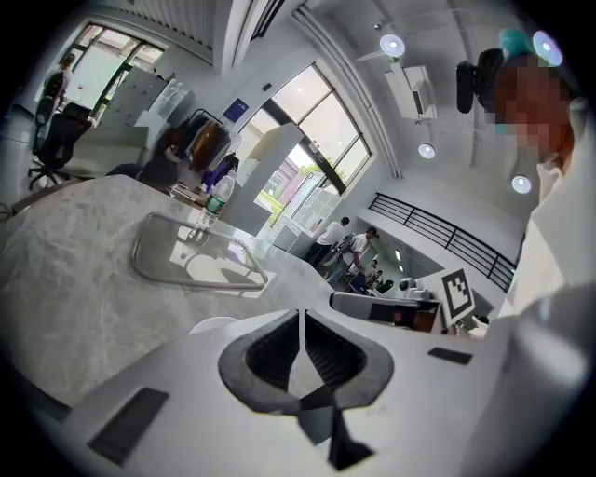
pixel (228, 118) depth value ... 6.7 feet.
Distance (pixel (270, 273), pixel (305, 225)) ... 10.0 feet.
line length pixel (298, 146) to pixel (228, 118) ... 6.5 feet.
